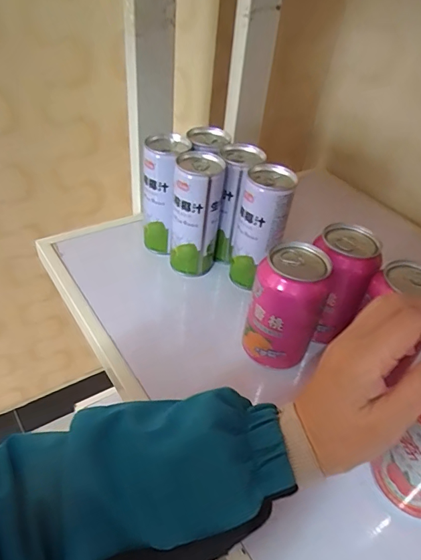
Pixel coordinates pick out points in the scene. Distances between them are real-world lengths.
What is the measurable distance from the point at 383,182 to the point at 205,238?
0.365 meters

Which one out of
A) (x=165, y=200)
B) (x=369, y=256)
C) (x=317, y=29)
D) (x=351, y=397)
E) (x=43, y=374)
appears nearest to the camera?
(x=351, y=397)

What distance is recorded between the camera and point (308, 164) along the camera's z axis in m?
0.780

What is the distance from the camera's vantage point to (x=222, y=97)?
1.998 ft

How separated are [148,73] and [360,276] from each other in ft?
1.049

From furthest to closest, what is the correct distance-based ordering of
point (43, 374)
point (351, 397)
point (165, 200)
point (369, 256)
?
point (43, 374) > point (165, 200) > point (369, 256) > point (351, 397)

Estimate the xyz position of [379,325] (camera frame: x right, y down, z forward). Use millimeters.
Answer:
(103, 28, 263)

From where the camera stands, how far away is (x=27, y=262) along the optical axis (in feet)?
2.856

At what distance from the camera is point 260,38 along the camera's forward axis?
54.4 centimetres

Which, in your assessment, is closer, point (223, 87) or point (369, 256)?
point (369, 256)

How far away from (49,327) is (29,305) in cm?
9.0

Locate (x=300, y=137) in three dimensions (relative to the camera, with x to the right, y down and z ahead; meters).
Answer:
(0.153, -0.243, 0.754)

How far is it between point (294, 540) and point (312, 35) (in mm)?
665

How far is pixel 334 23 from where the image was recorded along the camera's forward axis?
2.202ft

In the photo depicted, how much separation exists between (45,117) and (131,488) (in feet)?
2.207

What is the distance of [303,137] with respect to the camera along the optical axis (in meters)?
0.756

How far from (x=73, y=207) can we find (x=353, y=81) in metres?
0.528

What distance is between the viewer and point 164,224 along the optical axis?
1.659 ft

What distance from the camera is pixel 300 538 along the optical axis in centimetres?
29.9

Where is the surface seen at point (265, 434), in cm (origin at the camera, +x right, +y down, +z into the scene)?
(3.6, 10.1, 27.6)

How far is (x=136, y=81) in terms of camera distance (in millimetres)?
489

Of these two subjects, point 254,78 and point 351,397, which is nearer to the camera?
point 351,397

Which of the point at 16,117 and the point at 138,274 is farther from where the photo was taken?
the point at 16,117
